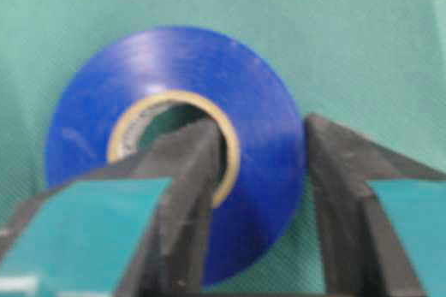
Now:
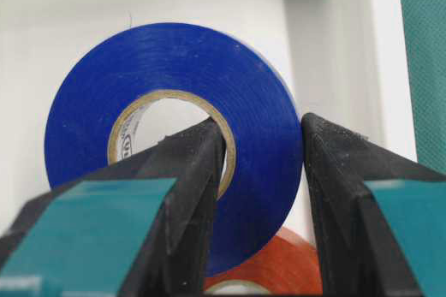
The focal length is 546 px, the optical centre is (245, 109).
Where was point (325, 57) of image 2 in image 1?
out of view
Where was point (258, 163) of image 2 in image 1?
moved
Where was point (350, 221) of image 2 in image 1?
on the gripper
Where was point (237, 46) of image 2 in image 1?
moved
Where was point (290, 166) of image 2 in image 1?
moved
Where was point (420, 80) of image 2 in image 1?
out of view
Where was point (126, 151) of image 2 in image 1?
moved
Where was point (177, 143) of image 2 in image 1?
on the gripper
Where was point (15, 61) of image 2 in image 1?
out of view
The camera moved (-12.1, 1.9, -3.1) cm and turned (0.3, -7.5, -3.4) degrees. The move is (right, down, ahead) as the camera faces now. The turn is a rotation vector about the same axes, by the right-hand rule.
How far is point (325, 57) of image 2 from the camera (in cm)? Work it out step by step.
Match in image 1: out of view, so can't triangulate
Depth ~ 21.0 cm
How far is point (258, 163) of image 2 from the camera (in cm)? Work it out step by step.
Match in image 1: it moved, so can't triangulate
Depth ~ 14.3 cm
